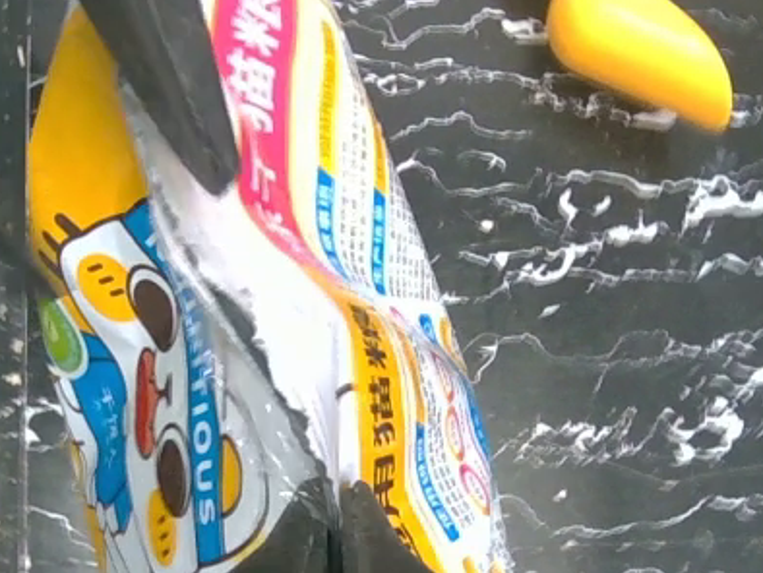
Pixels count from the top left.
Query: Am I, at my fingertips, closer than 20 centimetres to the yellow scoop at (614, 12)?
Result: No.
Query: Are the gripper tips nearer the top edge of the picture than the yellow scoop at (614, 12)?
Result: No.
